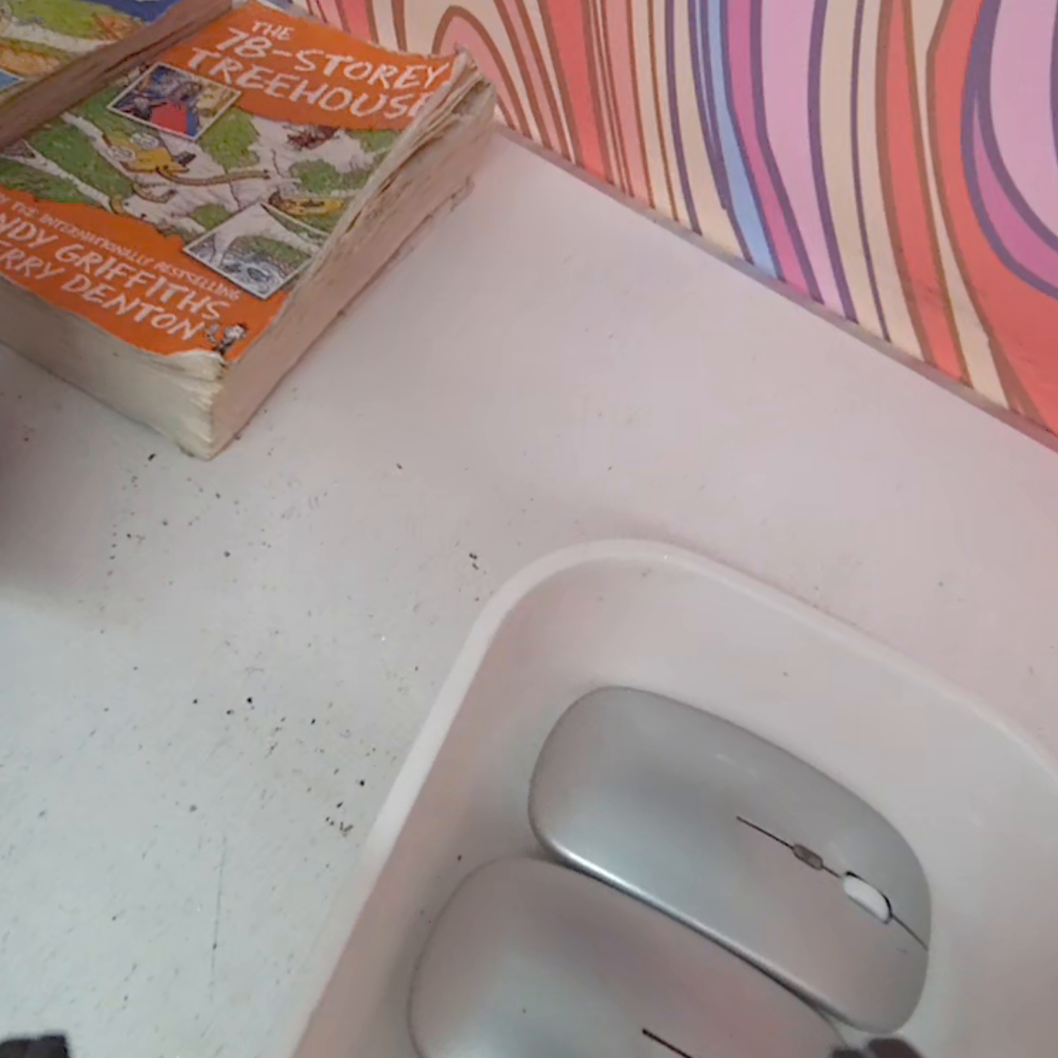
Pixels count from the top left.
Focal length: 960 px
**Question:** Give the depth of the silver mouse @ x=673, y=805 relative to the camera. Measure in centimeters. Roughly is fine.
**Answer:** I'd estimate 26 centimeters.

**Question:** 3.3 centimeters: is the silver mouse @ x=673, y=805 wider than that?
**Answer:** yes

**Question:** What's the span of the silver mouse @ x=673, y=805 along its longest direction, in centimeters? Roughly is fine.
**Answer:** It's about 12 centimeters long.

